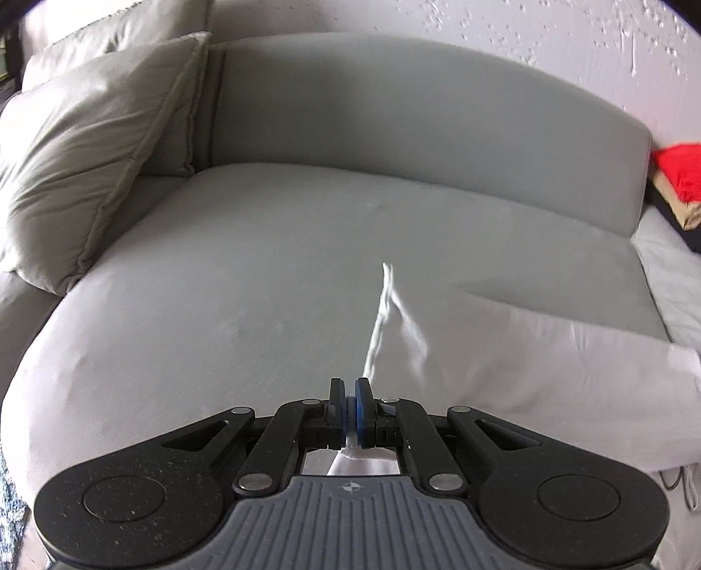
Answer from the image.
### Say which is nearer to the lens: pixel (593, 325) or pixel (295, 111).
pixel (593, 325)

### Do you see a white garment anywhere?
yes

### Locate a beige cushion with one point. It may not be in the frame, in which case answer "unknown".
(88, 162)

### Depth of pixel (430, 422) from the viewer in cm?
8.7

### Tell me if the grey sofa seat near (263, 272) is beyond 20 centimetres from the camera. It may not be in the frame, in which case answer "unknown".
yes

